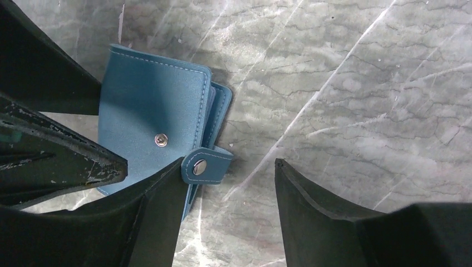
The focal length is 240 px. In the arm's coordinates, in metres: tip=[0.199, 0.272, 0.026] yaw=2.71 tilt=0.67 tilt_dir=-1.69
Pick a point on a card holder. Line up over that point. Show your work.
Card holder: at (164, 105)
Where the gripper would land: (231, 161)
Error right in the image ~ -0.040 m
Error up in the image ~ 0.036 m
Image right, in the arm's axes = (cos(yaw), sin(yaw)) = (cos(2.71), sin(2.71)) = (-0.908, 0.418)
Image up, in the arm's axes = (-sin(yaw), cos(yaw)) = (-0.418, -0.908)
Move = error right * image right + error up * image up = -0.040 * (-0.908, 0.418) + 0.036 * (-0.418, -0.908) = (0.021, -0.049) m
Target = tip + move = (0.199, 0.272) + (0.021, -0.049) = (0.220, 0.223) m
Distance to move = sqrt(0.021**2 + (-0.049)**2) = 0.053 m
Already lined up (within 0.02 m)? 0.053 >= 0.02, so no
